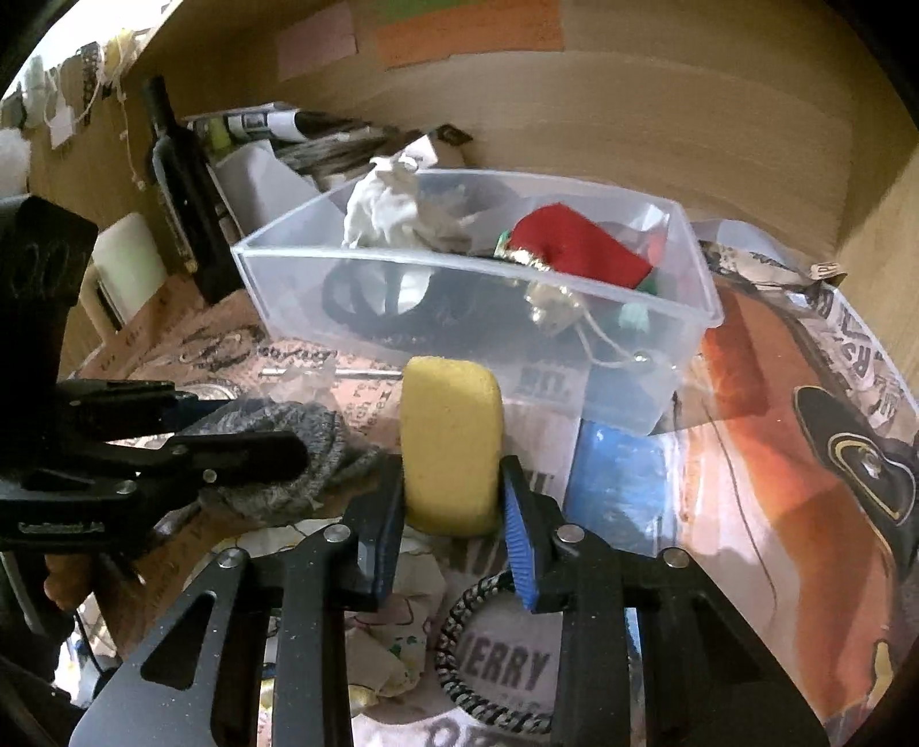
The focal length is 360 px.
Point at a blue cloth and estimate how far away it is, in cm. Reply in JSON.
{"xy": [620, 488], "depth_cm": 13.0}
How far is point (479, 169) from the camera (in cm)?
34.0
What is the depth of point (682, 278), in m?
0.145
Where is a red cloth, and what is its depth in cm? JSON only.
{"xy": [579, 243], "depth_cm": 18.8}
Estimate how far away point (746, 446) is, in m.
0.128
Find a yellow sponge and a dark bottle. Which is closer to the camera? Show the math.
Yellow sponge: pixel (451, 442), depth: about 10.8 cm
Dark bottle: pixel (179, 189), depth: about 24.0 cm
Comparison: 10.8 < 24.0
Answer: yellow sponge
